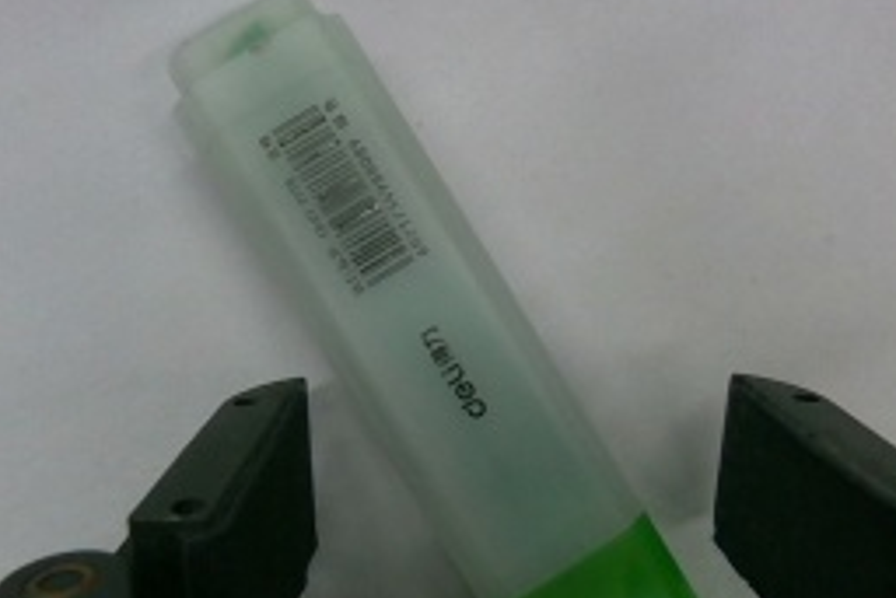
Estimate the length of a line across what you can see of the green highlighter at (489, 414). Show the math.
Real span ≈ 2.3 cm
Endpoints: (402, 468), (558, 373)
Span in pixels = √((558 - 402)² + (468 - 373)²) = 183 px
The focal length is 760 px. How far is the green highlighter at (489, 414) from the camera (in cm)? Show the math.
Depth = focal length × real span / span in pixels = 760 × 2.3 / 183 = 9.6 cm
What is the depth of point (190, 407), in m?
0.108
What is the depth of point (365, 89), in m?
0.098
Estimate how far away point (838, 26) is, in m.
0.116
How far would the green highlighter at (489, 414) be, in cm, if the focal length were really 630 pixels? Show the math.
Depth = focal length × real span / span in pixels = 630 × 2.3 / 183 = 7.9 cm
